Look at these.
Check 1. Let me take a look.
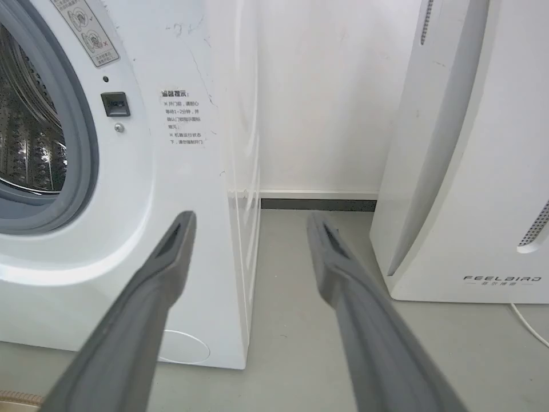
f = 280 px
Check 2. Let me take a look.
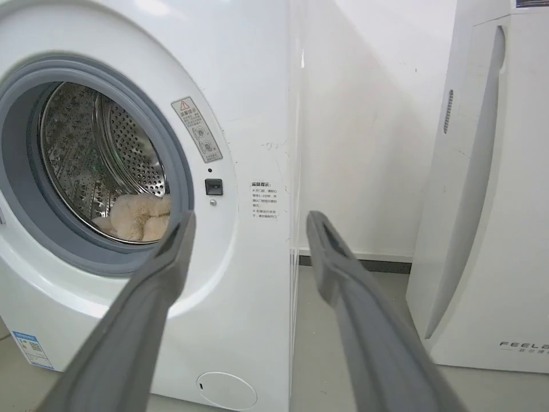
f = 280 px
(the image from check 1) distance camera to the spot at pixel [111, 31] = 21 cm
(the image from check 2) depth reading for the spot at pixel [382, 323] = 7 cm
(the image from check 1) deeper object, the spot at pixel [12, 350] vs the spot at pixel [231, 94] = the spot at pixel [12, 350]
